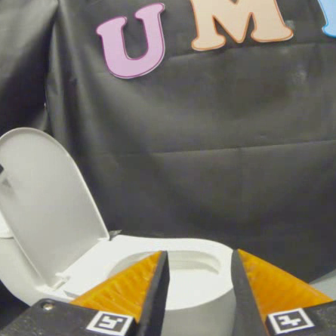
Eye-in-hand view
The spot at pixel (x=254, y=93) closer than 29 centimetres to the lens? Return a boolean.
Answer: False
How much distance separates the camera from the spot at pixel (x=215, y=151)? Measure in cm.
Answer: 76.8
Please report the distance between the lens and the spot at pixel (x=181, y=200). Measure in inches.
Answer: 33.3
